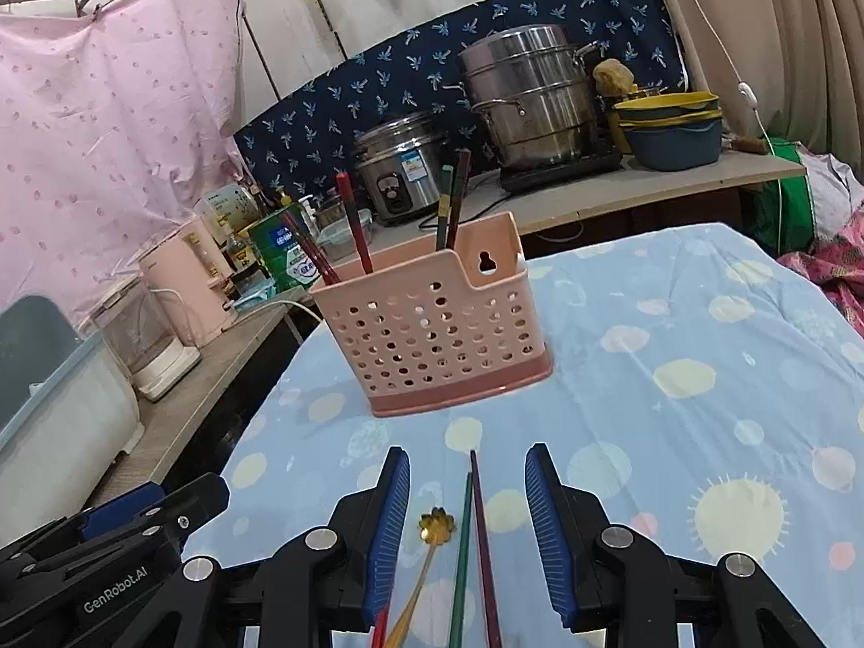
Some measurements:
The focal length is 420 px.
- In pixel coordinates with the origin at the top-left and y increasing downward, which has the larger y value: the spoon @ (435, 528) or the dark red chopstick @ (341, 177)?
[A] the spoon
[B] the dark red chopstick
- [A] the spoon
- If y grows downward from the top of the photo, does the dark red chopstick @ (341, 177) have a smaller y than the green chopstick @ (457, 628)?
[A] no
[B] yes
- [B] yes
